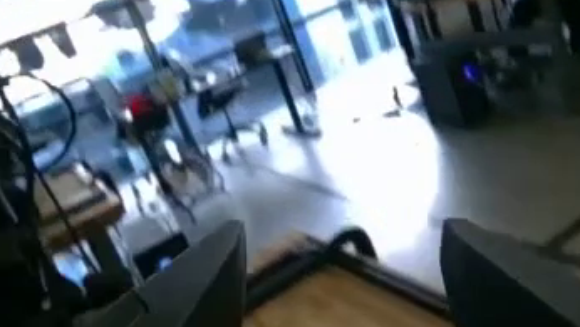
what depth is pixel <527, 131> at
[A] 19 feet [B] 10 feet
[B] 10 feet
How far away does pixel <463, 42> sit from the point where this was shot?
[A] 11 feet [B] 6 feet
[A] 11 feet
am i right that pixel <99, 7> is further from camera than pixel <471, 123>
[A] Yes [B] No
[A] Yes
